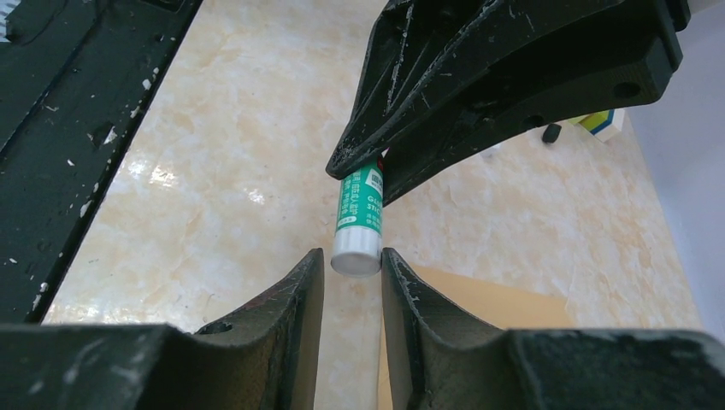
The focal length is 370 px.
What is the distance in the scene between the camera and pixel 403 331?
7.9 cm

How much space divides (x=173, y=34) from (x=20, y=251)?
234 mm

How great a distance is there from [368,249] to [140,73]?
306 millimetres

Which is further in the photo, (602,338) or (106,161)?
(106,161)

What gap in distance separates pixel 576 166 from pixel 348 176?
0.49m

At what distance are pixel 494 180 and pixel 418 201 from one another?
12.1cm

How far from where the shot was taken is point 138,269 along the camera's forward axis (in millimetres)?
261

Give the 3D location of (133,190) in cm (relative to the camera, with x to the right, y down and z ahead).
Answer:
(-17.6, -1.3, 28.3)

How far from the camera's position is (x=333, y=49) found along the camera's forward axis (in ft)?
1.44

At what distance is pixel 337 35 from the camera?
452 mm

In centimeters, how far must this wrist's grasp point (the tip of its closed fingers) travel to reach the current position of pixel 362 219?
1.7

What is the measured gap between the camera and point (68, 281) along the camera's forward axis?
24.2 centimetres

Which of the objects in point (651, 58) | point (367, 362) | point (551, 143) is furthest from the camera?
point (551, 143)

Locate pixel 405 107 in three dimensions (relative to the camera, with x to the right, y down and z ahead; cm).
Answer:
(1.6, -3.9, 14.2)

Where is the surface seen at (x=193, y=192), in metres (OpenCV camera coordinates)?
(-0.138, -0.012, 0.301)

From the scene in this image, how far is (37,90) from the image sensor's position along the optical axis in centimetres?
28.1

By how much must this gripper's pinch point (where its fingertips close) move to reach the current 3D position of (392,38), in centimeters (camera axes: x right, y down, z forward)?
(1.8, -9.8, 1.9)

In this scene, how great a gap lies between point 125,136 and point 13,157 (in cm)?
7.1

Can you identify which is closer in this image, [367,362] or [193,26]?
[367,362]

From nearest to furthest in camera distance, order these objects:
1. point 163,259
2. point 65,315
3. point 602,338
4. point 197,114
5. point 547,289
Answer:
point 602,338
point 65,315
point 163,259
point 197,114
point 547,289

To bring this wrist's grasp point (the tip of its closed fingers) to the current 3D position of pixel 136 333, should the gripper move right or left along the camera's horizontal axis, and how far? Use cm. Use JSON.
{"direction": "left", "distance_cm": 1.7}

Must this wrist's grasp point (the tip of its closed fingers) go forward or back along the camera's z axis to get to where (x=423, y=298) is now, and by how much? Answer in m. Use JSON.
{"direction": "back", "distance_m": 0.054}

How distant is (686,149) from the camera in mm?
594

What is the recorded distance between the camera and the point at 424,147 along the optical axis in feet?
0.54

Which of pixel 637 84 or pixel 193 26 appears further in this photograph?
pixel 193 26

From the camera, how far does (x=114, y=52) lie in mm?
322

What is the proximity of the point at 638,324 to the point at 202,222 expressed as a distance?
1.637 ft
